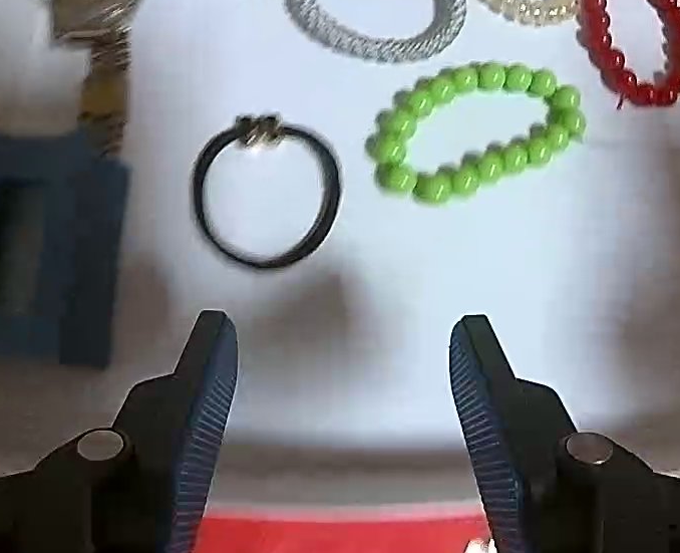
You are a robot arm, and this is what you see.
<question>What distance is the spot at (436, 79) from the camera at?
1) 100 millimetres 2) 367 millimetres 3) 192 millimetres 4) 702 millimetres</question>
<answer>3)</answer>
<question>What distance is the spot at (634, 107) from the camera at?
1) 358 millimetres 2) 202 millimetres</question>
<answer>2)</answer>
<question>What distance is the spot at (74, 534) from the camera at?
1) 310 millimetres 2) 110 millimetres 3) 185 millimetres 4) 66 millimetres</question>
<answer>4)</answer>
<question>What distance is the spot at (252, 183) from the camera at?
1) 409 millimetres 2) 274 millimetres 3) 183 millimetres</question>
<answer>3)</answer>
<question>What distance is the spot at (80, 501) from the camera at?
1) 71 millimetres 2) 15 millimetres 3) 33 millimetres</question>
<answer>1)</answer>
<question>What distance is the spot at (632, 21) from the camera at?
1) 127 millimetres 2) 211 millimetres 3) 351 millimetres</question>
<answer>2)</answer>
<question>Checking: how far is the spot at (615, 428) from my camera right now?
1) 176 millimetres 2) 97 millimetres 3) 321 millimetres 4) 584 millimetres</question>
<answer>1)</answer>
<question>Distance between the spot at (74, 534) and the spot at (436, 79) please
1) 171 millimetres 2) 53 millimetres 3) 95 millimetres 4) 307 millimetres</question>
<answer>1)</answer>
